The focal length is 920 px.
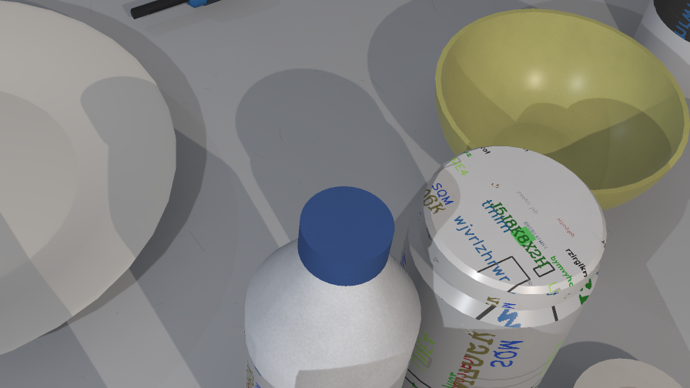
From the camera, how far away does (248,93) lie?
54.5 centimetres

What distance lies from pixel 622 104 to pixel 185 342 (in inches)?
11.15

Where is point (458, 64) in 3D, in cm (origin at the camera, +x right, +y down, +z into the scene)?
(6.4, -7.4, 52.2)

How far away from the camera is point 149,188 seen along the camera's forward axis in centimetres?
46.9

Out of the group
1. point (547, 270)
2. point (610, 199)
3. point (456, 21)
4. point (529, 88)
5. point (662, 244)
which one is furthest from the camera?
point (456, 21)

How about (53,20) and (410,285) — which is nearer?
(410,285)

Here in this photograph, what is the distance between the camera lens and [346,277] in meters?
0.29

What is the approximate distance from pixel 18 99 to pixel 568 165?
12.41 inches

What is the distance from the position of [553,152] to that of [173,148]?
8.54 inches

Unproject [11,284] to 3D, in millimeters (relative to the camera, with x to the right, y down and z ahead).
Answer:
(-160, 43, 442)

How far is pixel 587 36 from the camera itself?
535 millimetres

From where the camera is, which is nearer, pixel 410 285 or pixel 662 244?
pixel 410 285

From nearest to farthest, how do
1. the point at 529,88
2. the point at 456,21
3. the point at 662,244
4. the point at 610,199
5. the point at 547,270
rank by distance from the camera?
the point at 547,270, the point at 610,199, the point at 662,244, the point at 529,88, the point at 456,21

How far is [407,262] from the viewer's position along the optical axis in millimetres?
357

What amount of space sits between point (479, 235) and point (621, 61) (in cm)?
24.3

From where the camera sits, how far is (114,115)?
50.7cm

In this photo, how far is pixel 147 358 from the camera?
1.419 feet

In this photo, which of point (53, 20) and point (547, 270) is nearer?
point (547, 270)

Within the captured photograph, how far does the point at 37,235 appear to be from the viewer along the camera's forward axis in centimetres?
46.5

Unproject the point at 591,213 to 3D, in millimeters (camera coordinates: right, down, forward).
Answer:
(93, 7, 345)

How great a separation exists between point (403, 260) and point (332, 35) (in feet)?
0.83

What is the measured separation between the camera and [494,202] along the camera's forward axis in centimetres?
34.4

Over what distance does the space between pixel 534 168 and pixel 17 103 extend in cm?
30.6
